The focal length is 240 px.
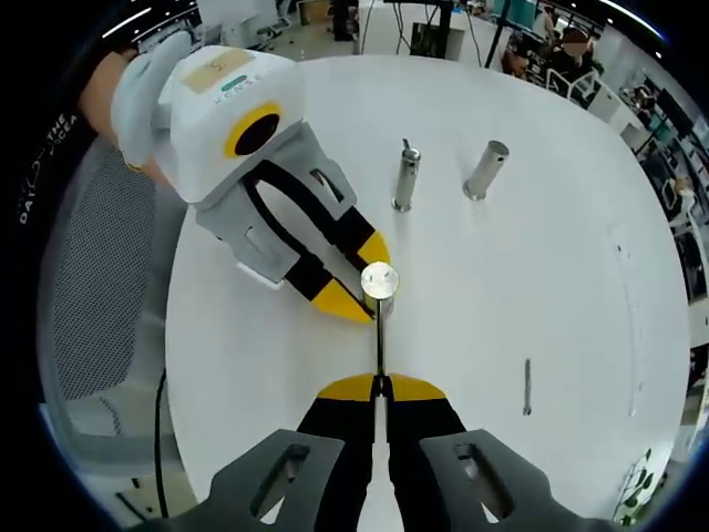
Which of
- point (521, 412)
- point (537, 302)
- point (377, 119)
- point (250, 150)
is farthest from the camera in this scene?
point (377, 119)

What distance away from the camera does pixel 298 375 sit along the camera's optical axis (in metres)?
0.160

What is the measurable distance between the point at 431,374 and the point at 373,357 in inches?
1.80

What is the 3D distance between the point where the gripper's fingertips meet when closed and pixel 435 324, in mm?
71

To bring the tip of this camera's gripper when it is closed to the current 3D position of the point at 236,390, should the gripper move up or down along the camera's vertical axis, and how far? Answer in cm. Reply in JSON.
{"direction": "down", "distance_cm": 3.7}

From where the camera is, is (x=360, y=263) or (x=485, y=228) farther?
(x=485, y=228)

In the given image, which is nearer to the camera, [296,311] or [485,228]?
[296,311]

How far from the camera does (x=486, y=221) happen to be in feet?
0.668

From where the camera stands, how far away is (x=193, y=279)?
18.4 centimetres

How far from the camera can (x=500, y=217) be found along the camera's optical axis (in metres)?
0.205

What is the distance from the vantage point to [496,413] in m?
0.147

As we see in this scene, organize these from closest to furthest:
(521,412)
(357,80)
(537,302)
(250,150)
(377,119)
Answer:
(250,150)
(521,412)
(537,302)
(377,119)
(357,80)

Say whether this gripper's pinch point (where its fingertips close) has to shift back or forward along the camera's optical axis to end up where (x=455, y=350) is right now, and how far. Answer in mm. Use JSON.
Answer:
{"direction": "forward", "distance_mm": 41}

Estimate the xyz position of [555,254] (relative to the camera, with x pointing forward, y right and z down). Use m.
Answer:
(0.193, 0.199, -0.018)

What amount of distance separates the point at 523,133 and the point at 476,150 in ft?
0.422

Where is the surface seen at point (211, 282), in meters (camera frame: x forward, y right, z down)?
(0.184, -0.147, 0.010)

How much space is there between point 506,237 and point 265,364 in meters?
0.241

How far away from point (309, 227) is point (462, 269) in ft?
0.447

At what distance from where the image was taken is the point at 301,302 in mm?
179

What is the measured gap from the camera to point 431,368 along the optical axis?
0.163 metres

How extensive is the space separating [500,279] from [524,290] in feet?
0.094

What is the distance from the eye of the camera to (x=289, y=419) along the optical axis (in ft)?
0.487

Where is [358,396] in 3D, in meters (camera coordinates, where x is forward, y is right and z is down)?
(0.084, -0.004, 0.050)

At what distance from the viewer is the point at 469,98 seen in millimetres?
284

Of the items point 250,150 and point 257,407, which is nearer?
point 250,150

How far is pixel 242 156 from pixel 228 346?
0.505ft

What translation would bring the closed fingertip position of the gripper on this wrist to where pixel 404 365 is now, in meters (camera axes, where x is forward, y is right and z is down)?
(0.038, 0.023, 0.008)
